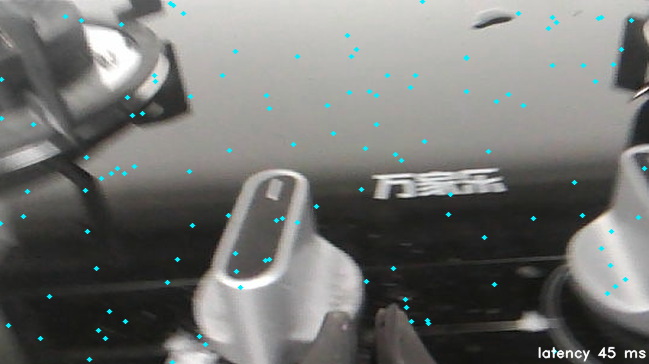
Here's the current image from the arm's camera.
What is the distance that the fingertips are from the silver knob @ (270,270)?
27 millimeters.
